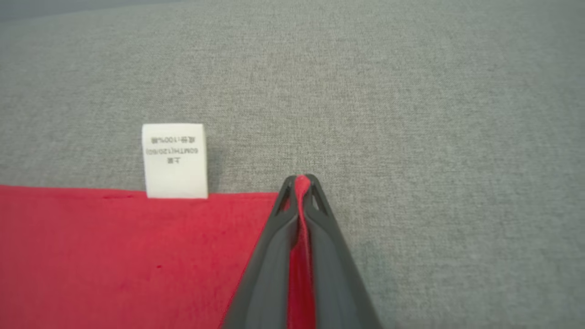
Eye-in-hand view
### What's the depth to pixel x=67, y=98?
Around 13.5 centimeters.

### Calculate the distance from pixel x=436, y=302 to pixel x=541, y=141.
That's roughly 10.5 centimeters.

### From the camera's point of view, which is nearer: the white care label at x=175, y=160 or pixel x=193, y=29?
The white care label at x=175, y=160, I think.

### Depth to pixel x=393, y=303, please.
8.6 centimeters or so.

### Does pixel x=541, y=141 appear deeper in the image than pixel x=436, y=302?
Yes.

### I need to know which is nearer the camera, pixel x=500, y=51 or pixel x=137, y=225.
It looks like pixel x=137, y=225 is nearer.

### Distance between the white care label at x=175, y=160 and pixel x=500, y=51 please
Somewhere around 20.5 centimeters.

